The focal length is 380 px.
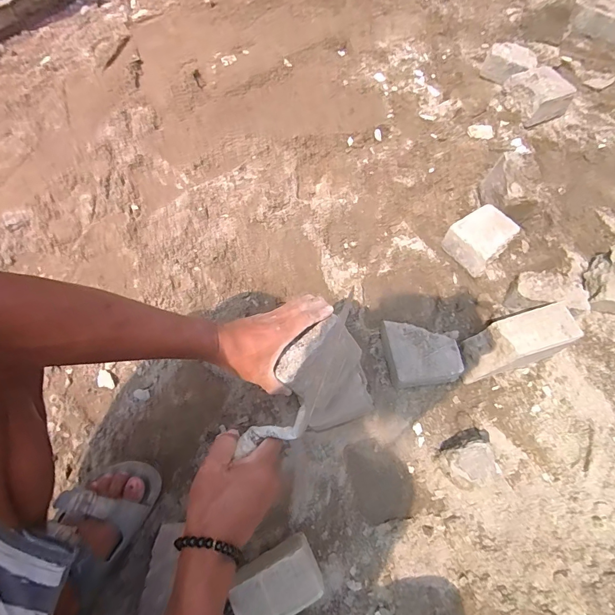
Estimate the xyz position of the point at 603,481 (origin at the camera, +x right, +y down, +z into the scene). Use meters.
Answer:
(0.429, 0.252, 0.552)

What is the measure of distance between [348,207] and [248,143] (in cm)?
26.2

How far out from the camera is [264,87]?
877 mm

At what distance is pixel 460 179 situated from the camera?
787 mm

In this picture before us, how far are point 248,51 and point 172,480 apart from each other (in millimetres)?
941

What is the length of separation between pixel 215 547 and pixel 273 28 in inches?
42.69

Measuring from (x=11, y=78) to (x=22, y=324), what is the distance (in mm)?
935

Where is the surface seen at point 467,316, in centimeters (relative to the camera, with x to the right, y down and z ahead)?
(28.1, 1.6, 67.1)

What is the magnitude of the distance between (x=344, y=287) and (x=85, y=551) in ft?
1.758

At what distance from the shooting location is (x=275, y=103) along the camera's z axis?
0.853 meters

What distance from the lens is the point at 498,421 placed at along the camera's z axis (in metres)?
0.598

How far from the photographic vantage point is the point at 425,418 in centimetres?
60.7

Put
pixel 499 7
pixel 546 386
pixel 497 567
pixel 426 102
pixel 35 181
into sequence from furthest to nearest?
pixel 499 7 → pixel 426 102 → pixel 35 181 → pixel 546 386 → pixel 497 567

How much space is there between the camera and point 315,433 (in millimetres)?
599

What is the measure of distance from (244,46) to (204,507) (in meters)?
0.995

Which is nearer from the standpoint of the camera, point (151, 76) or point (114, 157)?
point (114, 157)

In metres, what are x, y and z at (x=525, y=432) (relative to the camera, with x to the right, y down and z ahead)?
(0.338, 0.194, 0.593)

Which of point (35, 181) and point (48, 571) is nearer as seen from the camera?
point (48, 571)

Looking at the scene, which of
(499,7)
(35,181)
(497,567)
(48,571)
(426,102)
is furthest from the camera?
(499,7)

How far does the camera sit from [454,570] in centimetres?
52.6

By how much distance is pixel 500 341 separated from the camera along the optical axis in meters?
0.562

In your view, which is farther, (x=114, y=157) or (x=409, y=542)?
(x=114, y=157)

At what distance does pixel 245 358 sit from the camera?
1.447 feet
